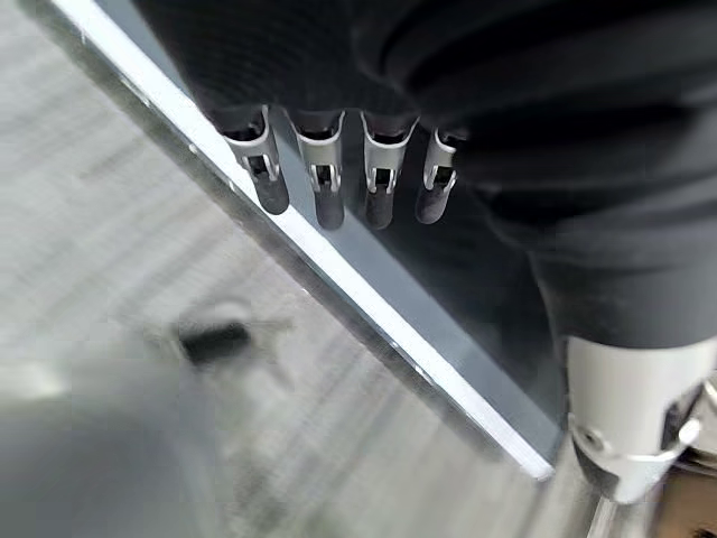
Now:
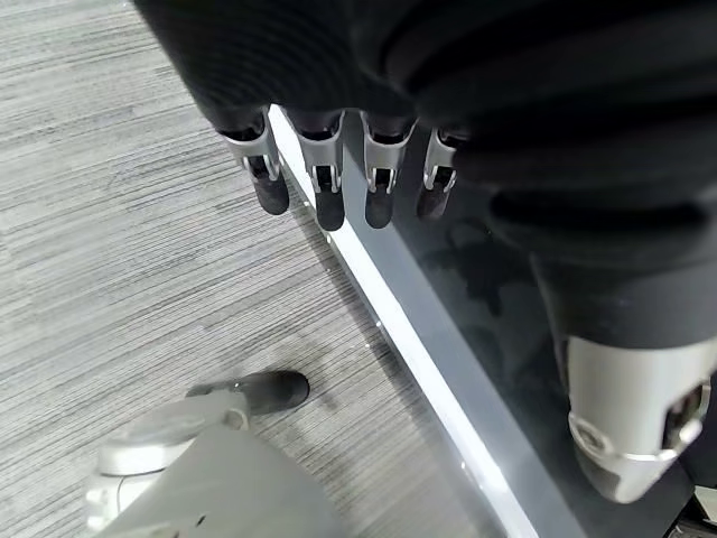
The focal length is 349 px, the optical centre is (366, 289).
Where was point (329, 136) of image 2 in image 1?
on the gripper
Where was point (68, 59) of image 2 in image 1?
out of view
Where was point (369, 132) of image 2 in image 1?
on the gripper
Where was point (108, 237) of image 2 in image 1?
out of view
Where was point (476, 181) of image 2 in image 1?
on the gripper
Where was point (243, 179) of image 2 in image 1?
[107, 137]
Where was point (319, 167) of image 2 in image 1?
on the gripper
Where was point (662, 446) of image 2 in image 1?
on the gripper
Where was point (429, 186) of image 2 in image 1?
on the gripper
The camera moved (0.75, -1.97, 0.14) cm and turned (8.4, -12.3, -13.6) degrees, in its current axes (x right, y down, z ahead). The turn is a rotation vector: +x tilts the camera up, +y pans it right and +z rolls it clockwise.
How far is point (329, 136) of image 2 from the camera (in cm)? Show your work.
Match in image 1: it moves with the camera, so can't triangulate
Depth by eye ≈ 13.9 cm
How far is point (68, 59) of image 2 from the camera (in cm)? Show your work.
Match in image 1: out of view, so can't triangulate
Depth by eye ≈ 57.6 cm
